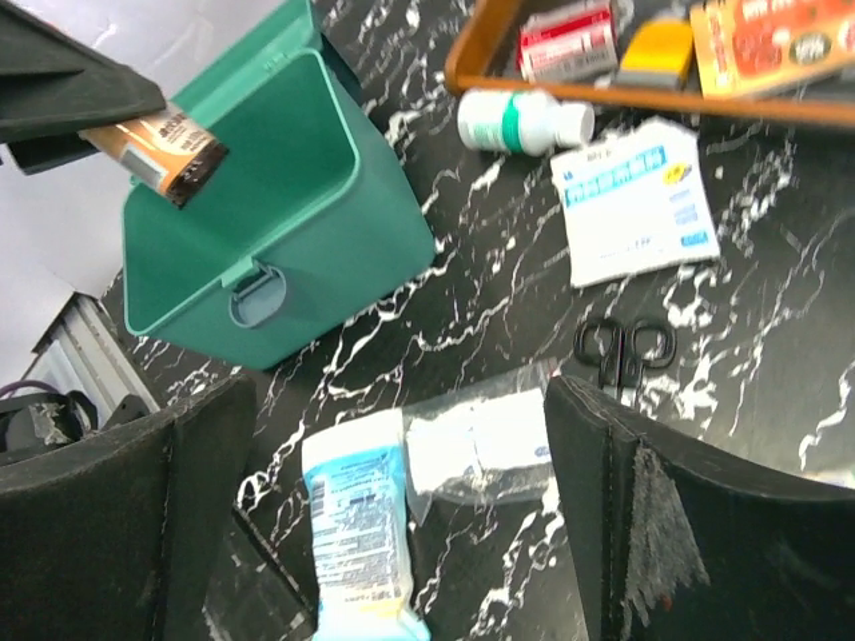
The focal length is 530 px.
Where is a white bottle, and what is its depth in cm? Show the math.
Location: (497, 120)
Edge pixels: (458, 122), (593, 122)
Size in the image = 593 - 458 = 135 px
Physical size ~ 10.2 cm
Distance from the camera = focal length * physical size / size in the image = 530 * 10.2 / 135 = 40.0 cm
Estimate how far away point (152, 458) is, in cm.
9.0
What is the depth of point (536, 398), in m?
0.349
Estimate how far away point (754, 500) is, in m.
0.058
